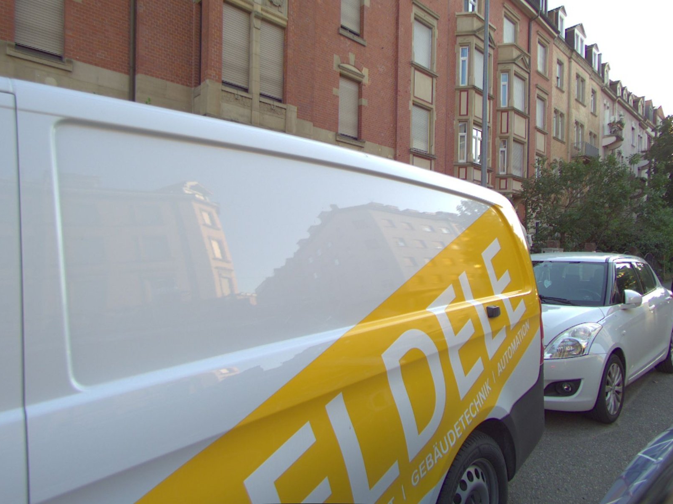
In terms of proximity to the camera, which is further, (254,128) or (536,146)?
(536,146)

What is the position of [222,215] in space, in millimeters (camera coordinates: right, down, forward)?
(-326, -100, 1169)

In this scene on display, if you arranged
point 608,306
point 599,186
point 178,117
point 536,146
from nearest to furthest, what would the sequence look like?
point 178,117 → point 608,306 → point 599,186 → point 536,146

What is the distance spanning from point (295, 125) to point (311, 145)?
140mm

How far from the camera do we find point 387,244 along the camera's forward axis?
71.6 inches

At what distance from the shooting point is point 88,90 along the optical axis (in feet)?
3.20

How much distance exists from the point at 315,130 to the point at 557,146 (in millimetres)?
31947

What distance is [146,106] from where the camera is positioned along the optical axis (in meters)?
1.15

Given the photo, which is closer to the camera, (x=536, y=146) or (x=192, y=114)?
(x=192, y=114)

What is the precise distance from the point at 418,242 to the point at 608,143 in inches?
1686

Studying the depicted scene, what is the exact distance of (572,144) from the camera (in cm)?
3064

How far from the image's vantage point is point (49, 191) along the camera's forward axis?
103 centimetres

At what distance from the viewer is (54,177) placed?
98 centimetres

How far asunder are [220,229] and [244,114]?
1.17 feet

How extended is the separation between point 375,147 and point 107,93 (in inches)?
38.9

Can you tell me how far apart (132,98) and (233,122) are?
293 mm

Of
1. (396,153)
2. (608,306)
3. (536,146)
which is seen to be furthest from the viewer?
(536,146)

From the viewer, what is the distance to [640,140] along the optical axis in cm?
4406

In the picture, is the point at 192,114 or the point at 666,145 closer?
the point at 192,114

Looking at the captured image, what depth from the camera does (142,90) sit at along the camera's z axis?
3.30 ft

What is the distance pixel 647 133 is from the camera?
47.1 meters

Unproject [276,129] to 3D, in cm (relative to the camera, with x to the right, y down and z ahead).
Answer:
(-21, -40, 141)

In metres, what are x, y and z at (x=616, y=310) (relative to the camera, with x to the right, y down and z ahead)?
(2.80, 0.56, 4.35)
